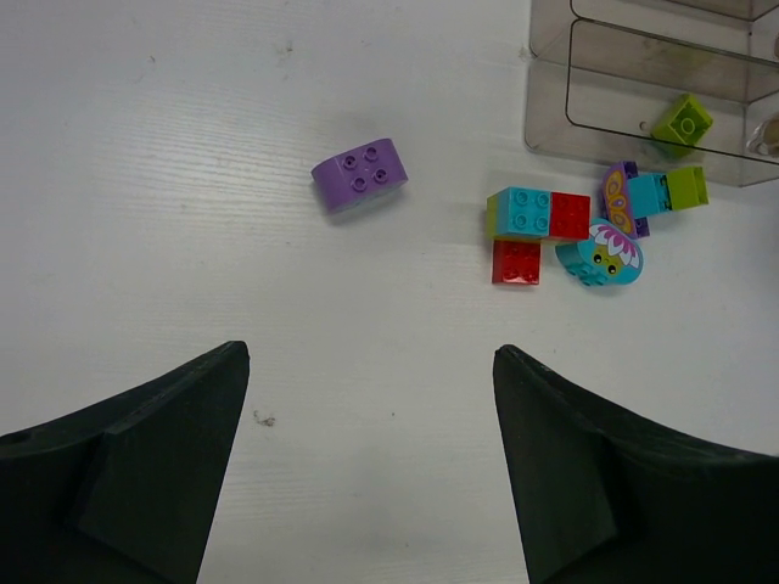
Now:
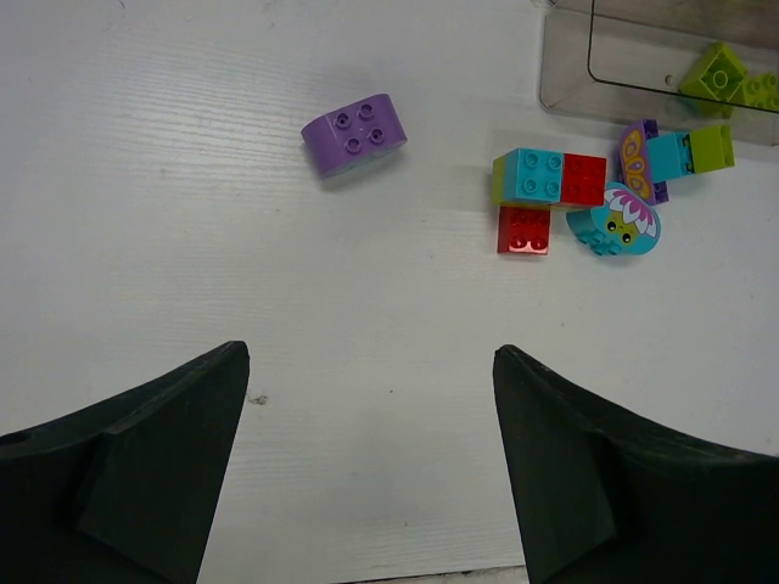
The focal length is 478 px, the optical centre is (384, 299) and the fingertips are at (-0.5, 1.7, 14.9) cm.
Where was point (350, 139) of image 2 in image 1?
[356, 178]
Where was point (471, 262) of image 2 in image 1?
[468, 292]
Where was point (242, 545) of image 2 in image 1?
[246, 564]
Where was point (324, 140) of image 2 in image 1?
[332, 179]
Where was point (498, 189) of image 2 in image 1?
[492, 224]
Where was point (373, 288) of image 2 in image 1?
[376, 316]
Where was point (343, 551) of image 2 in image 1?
[346, 572]
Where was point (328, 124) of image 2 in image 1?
[336, 165]
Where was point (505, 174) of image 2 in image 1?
[498, 211]
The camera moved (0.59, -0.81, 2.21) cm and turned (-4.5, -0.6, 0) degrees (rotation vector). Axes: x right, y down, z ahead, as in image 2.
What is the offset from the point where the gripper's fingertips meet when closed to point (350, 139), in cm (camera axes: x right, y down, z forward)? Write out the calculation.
In image 1: (356, 178)
Lens distortion: small, but the shift is too small to rely on once the turn is undone
Depth by eye ≈ 28.7 cm
Right of the camera = (x − centre x) × depth ÷ focal length = (350 − 384) × 28.7 ÷ 478 = -2.0 cm
Down from the camera = (y − centre y) × depth ÷ focal length = (139 − 299) × 28.7 ÷ 478 = -9.6 cm
From the fingertips = (right, down, depth) − fingertips = (-2.0, -9.6, 28.7) − (-0.5, 1.7, 14.9) = (-1.5, -11.3, 13.8) cm
Between the fingers? no
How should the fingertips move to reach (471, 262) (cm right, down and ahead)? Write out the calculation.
In image 1: (468, 292)
Lens distortion: small
Corrected for the turn = (468, 292) rotated by (4.5, 0.6, 0) degrees = (474, 254)
Parallax in y = 254 − 262 = -8 px, too small to triangulate
Depth by eye ≈ 35.3 cm
Right of the camera = (x − centre x) × depth ÷ focal length = (471 − 384) × 35.3 ÷ 478 = 6.4 cm
Down from the camera = (y − centre y) × depth ÷ focal length = (262 − 299) × 35.3 ÷ 478 = -2.7 cm
From the fingertips = (right, down, depth) − fingertips = (6.4, -2.7, 35.3) − (-0.5, 1.7, 14.9) = (6.9, -4.4, 20.4) cm
Between the fingers? no
